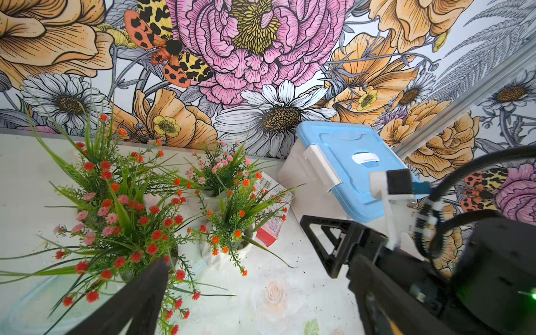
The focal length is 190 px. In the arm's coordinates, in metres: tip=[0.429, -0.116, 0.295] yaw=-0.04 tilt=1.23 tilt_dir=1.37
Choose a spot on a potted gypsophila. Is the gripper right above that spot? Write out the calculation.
Potted gypsophila: pixel (125, 232)
Where the gripper would land: (188, 316)
Error right in the image ≈ -0.097 m
Error up in the image ≈ 0.058 m
Image right, in the arm's axes = (cos(yaw), sin(yaw)) = (cos(-0.04), sin(-0.04)) = (0.999, -0.040)
Image up, in the arm's axes = (-sin(yaw), cos(yaw)) = (0.040, 0.999)
Move = error right · image right + error up · image up = -0.097 · (0.999, -0.040) + 0.058 · (0.040, 0.999) = (-0.095, 0.062) m
Goal = tip + move = (0.429, -0.116) + (-0.095, 0.062) = (0.334, -0.054) m
Distance to move = √((-0.095)² + 0.062²) = 0.113 m
Lined up (within 0.02 m)? 0.113 ≥ 0.02, so no
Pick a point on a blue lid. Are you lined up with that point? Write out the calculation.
Blue lid: pixel (343, 140)
Where the gripper would land: (188, 316)
Error right in the image ≈ 0.276 m
Error up in the image ≈ 0.326 m
Image right, in the arm's axes = (cos(yaw), sin(yaw)) = (cos(-0.04), sin(-0.04)) = (0.999, -0.040)
Image up, in the arm's axes = (-sin(yaw), cos(yaw)) = (0.040, 0.999)
Move = error right · image right + error up · image up = 0.276 · (0.999, -0.040) + 0.326 · (0.040, 0.999) = (0.289, 0.315) m
Goal = tip + move = (0.429, -0.116) + (0.289, 0.315) = (0.718, 0.199) m
Distance to move = √(0.289² + 0.315²) = 0.427 m
Lined up (within 0.02 m)? 0.427 ≥ 0.02, so no
